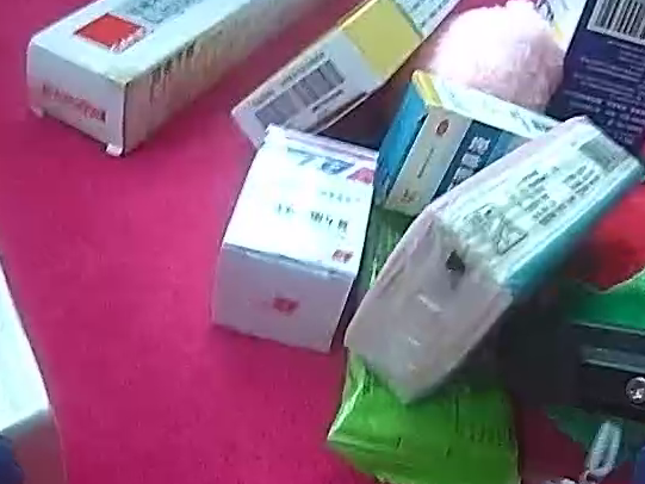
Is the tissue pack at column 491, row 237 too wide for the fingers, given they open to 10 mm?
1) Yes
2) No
1
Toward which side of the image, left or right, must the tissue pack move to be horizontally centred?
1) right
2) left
2
